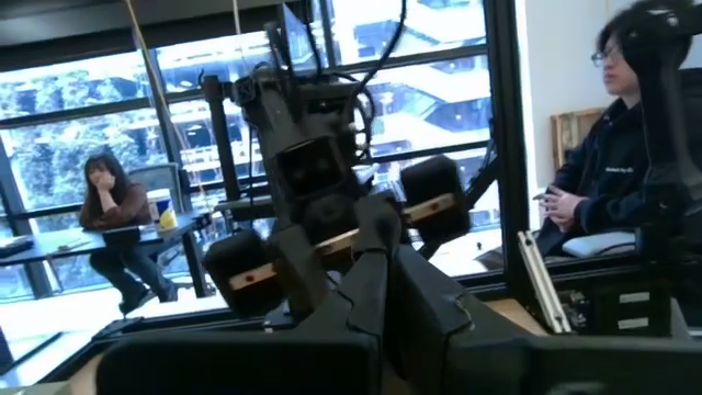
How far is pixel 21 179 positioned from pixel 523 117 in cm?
403.1

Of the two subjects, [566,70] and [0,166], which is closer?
[566,70]

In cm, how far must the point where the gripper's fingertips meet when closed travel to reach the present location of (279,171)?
16.1

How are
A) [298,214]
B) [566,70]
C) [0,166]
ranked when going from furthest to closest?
[0,166], [566,70], [298,214]

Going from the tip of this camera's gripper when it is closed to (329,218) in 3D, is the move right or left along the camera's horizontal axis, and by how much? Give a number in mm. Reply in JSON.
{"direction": "left", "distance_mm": 28}

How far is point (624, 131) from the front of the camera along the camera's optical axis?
0.994m

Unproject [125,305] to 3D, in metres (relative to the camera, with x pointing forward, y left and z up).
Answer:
(2.569, 1.670, -0.764)

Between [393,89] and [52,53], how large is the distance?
2.813 metres

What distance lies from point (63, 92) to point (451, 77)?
327.0 cm

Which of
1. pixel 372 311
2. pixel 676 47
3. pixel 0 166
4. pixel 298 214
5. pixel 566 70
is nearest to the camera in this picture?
pixel 372 311

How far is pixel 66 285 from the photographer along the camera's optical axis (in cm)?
302.2

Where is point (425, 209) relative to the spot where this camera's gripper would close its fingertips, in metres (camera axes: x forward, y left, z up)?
(0.142, -0.040, 0.013)

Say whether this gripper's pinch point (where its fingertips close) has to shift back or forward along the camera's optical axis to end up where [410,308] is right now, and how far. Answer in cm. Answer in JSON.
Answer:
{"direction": "back", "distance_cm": 2.9}

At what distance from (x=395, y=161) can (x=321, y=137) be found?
2.931 meters

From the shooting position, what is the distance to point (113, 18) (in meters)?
2.747

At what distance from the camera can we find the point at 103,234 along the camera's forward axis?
1.820 meters

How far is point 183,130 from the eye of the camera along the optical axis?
10.027 ft

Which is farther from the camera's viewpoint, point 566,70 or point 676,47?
point 566,70

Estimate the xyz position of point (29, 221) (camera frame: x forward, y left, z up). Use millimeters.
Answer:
(3093, 2863, -178)

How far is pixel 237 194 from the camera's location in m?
1.149

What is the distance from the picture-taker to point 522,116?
0.517 metres

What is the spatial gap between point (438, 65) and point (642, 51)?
8.630 ft

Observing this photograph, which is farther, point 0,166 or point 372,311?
point 0,166

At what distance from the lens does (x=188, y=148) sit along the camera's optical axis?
3083 mm

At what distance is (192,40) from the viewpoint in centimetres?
291.1

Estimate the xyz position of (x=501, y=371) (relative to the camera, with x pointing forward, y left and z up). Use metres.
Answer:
(0.042, -0.018, -0.020)

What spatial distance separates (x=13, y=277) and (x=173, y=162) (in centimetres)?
168.3
